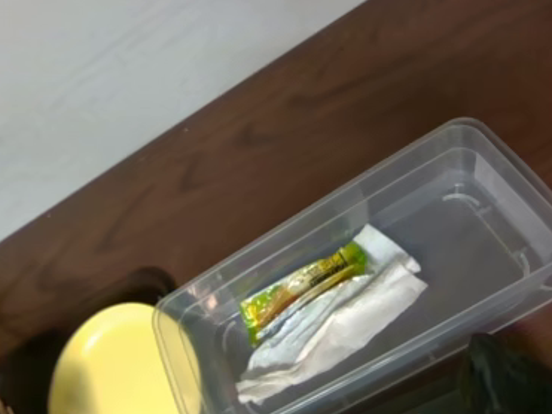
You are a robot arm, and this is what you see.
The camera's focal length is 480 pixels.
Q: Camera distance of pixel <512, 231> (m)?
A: 0.428 m
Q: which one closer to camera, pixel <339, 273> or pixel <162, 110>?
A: pixel <339, 273>
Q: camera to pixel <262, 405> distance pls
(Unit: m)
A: 0.442 m
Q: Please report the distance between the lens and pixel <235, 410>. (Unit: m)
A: 0.448 m
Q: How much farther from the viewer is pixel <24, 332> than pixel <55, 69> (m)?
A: 0.097 m
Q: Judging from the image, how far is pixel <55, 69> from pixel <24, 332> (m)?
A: 0.339 m
